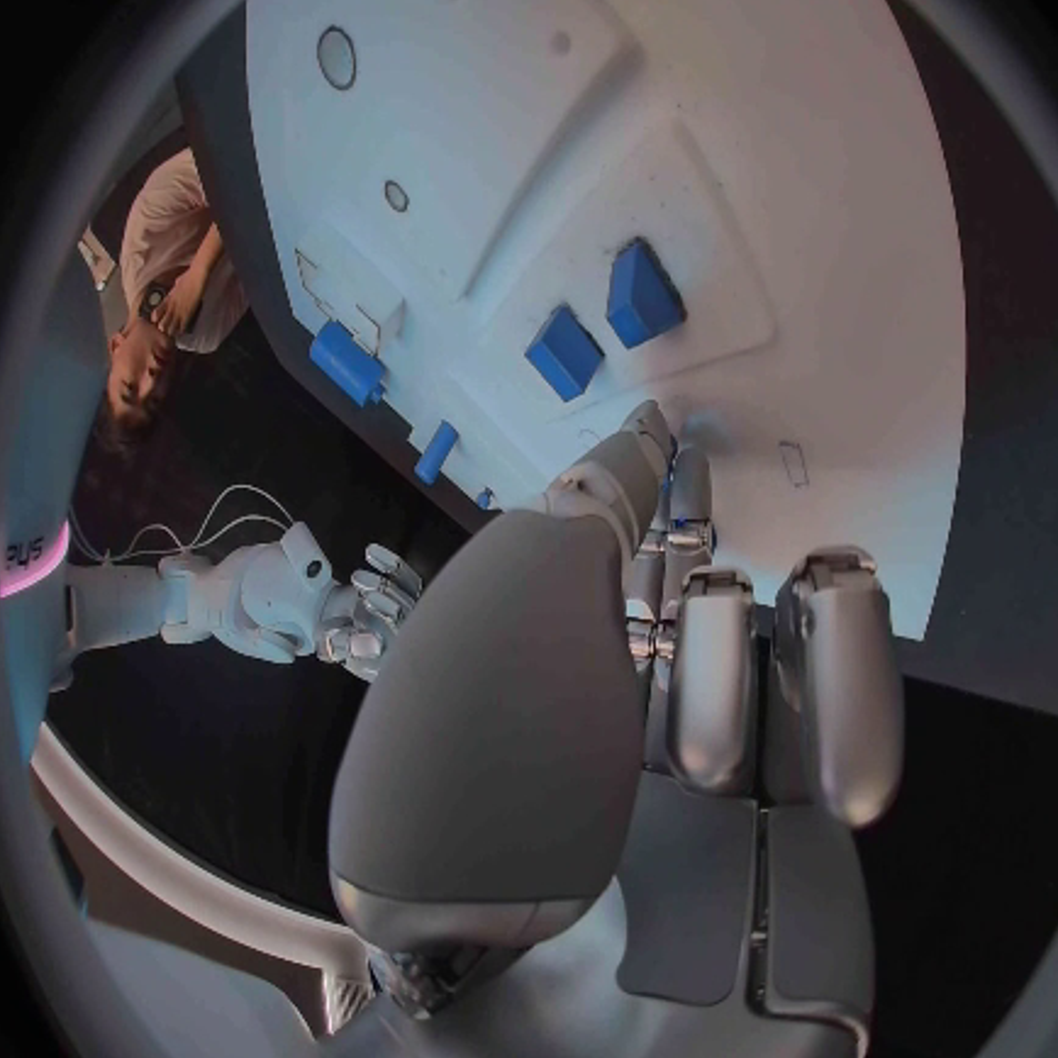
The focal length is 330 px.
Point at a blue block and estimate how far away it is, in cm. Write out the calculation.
Location: (564, 352)
Opposite edges: (544, 328), (589, 382)
Apparent size = √((589 − 544)² + (382 − 328)²) = 70 px
Real size ≈ 2.1 cm
Depth = focal length × real size ÷ apparent size = 330 × 2.1 ÷ 70 = 9.9 cm
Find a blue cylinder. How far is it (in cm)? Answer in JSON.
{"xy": [435, 454], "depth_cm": 21.3}
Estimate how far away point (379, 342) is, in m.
0.15
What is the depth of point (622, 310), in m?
0.07
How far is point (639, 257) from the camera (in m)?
0.07
